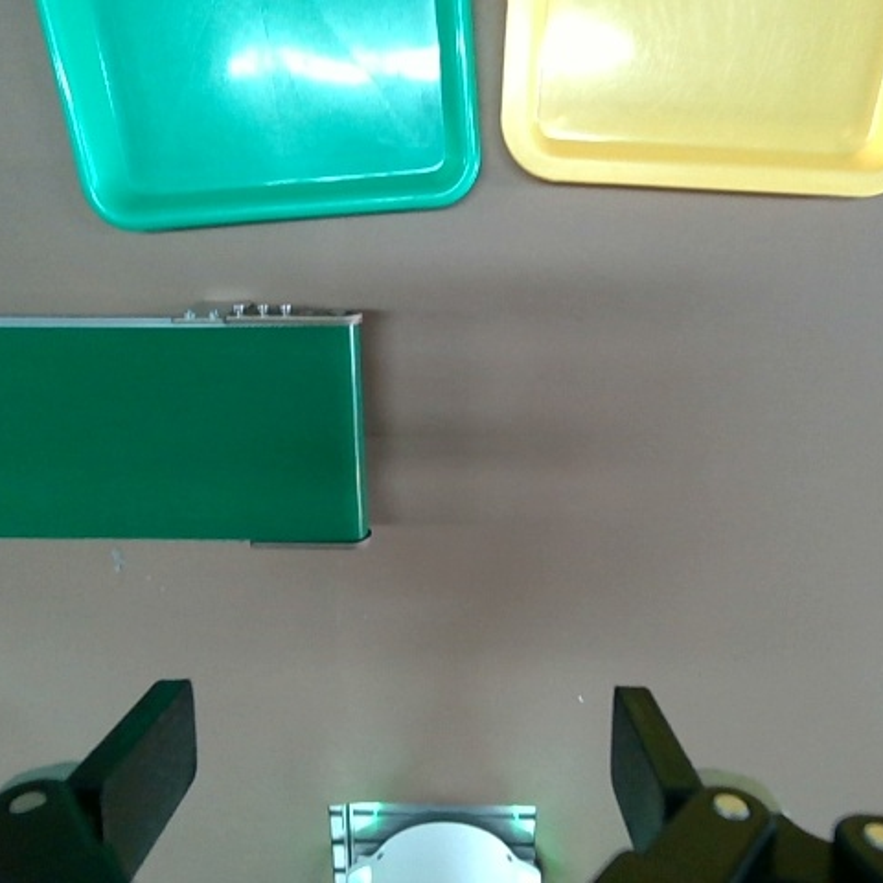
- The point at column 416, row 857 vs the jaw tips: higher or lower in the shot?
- lower
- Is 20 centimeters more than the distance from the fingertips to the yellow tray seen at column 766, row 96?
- no
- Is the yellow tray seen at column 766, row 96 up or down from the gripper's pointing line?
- up
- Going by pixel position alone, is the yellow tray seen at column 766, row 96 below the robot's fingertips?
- no
